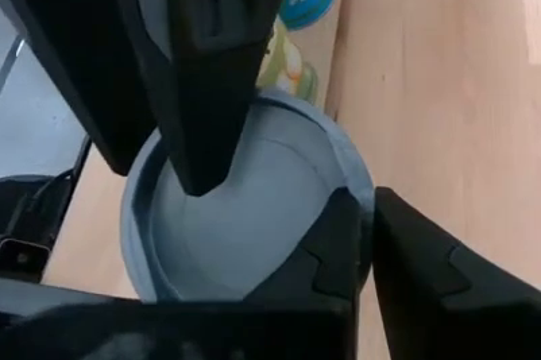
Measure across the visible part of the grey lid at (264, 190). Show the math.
Physical size ≈ 6.1 cm
Endpoints: (123, 242), (358, 156)
Apparent size = √((358 − 123)² + (242 − 156)²) = 250 px
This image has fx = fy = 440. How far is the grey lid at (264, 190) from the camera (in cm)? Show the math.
Depth = focal length × physical size / apparent size = 440 × 6.1 / 250 = 10.7 cm
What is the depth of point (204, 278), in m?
0.11
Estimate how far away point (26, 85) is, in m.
1.77
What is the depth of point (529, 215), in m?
0.27
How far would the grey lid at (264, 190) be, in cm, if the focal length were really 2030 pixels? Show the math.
Depth = focal length × physical size / apparent size = 2030 × 6.1 / 250 = 49.5 cm
